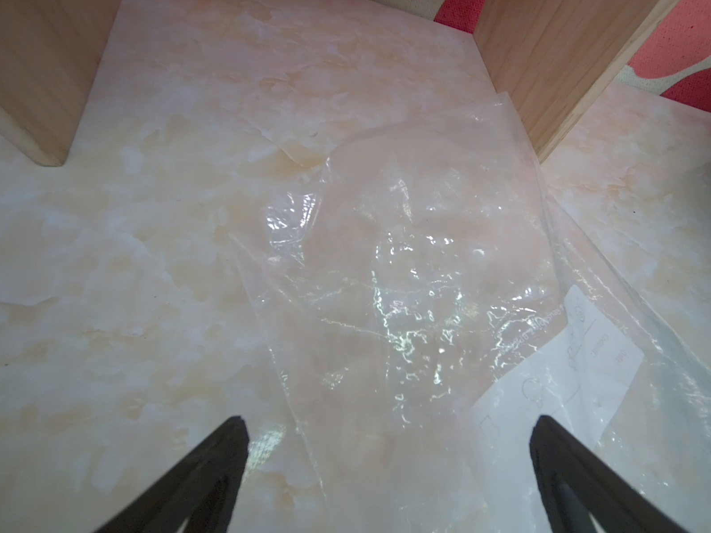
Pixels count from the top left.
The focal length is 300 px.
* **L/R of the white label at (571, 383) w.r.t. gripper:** right
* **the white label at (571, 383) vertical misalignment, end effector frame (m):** down: 0.078
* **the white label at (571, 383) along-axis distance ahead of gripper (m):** 0.088
